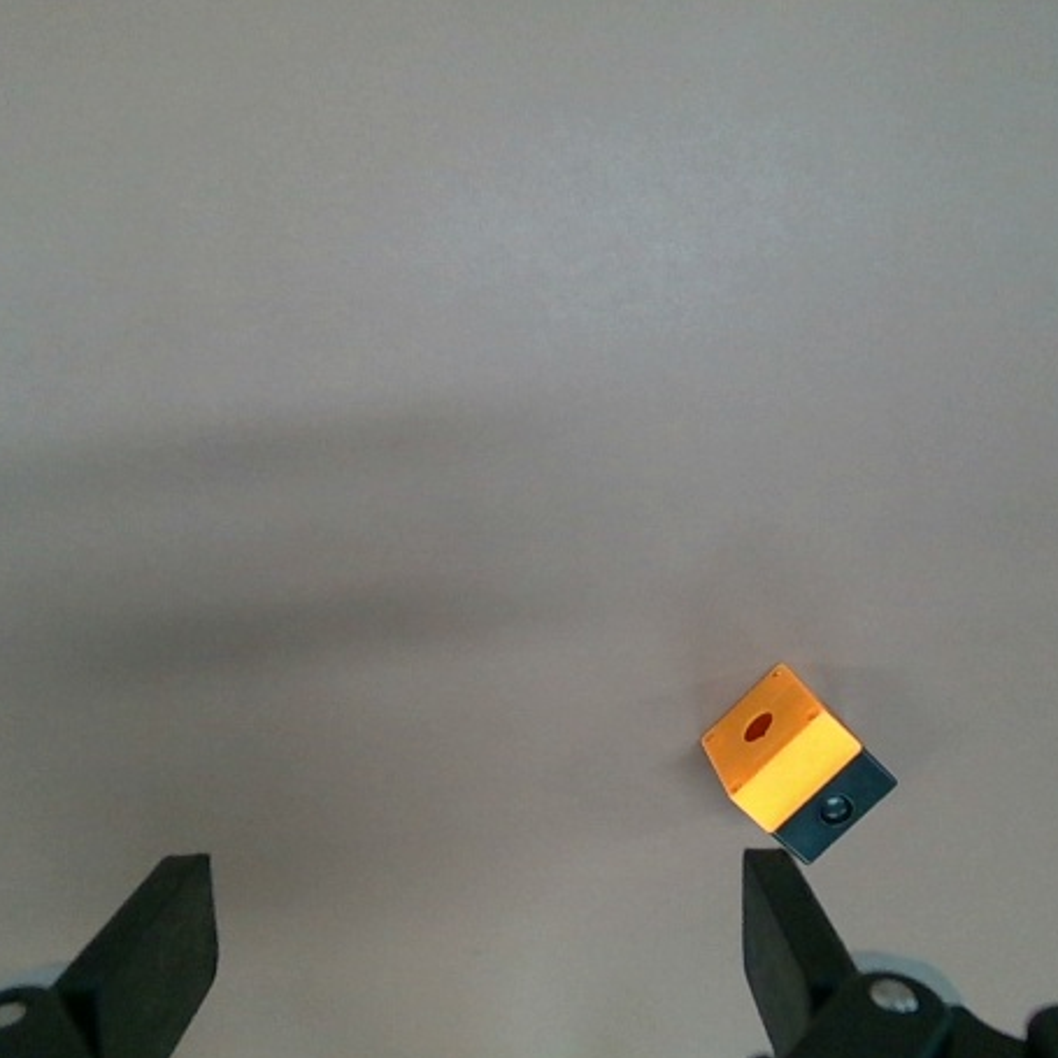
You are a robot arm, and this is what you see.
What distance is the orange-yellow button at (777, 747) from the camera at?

49.3 centimeters.

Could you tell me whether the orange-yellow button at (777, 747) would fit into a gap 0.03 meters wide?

No.

